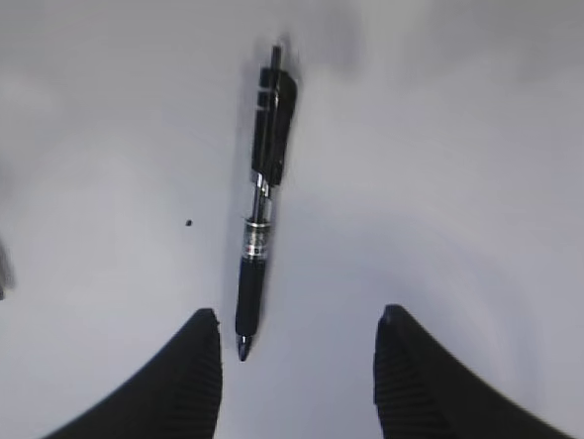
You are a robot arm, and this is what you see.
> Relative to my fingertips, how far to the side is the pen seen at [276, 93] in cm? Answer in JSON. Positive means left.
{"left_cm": 0.5}
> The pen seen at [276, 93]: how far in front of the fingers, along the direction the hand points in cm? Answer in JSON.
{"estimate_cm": 10.4}
